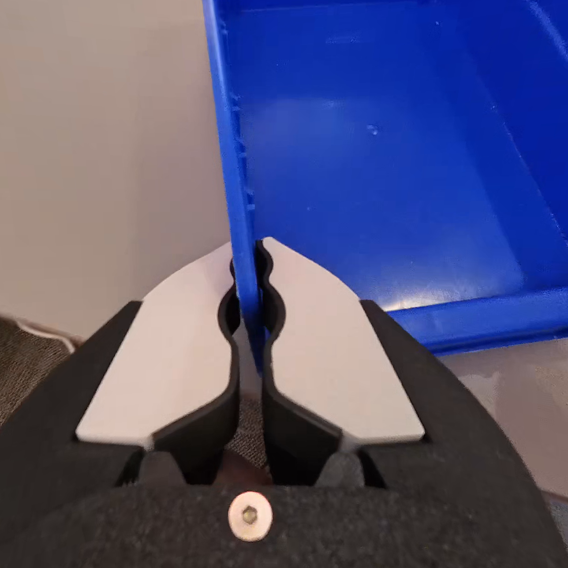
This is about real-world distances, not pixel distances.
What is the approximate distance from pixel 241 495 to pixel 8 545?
3.2 centimetres

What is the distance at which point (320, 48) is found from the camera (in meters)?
0.260

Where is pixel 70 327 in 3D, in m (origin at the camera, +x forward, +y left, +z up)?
(0.177, 0.111, -0.022)

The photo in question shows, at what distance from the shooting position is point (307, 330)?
87 mm

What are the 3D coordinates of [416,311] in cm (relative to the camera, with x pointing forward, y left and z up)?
(14.3, -5.1, -1.0)

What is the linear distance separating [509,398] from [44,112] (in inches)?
12.82

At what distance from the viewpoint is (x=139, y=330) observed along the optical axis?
0.273 ft

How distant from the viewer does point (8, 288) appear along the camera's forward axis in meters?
0.180

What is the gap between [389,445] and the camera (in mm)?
65

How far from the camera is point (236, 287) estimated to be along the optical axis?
0.101 meters

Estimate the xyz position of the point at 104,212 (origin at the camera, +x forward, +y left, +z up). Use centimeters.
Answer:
(20.2, 10.8, 4.3)

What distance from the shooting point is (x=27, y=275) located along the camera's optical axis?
0.184 meters

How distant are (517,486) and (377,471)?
22mm

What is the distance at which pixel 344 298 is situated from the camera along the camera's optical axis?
9.7cm

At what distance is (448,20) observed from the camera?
0.280 meters
